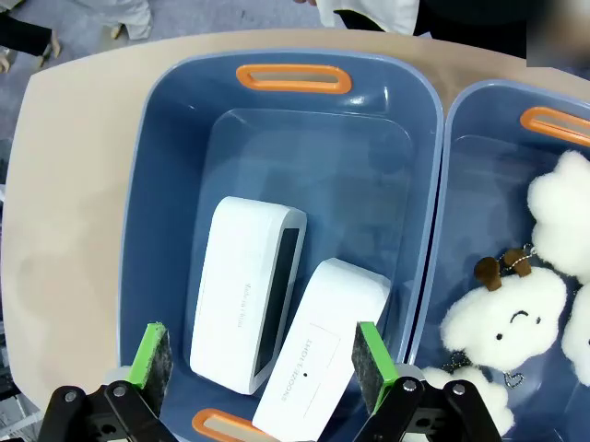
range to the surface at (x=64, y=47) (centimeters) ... 160.2
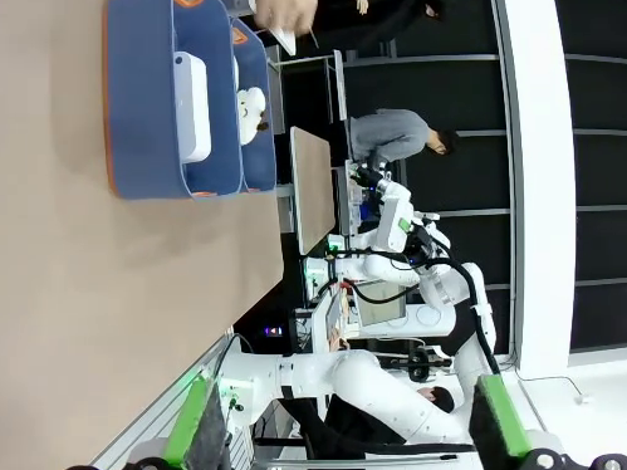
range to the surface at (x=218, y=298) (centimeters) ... 75.5
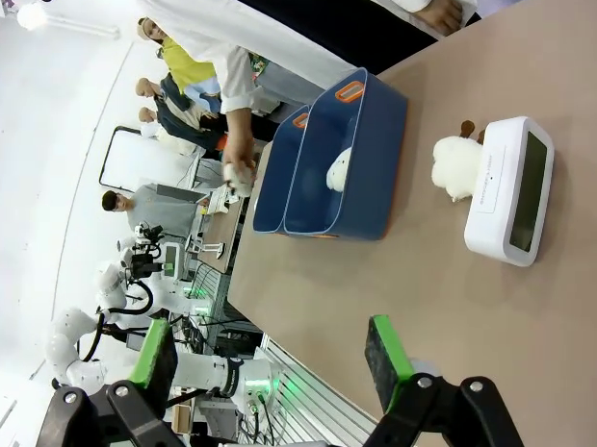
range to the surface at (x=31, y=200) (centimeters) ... 362.7
